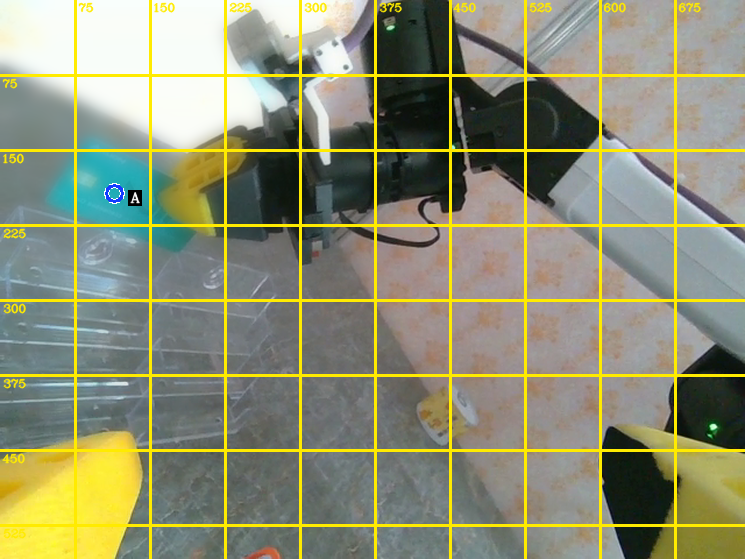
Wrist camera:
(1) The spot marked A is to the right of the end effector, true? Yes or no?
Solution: no
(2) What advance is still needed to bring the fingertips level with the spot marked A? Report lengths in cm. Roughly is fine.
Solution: 19
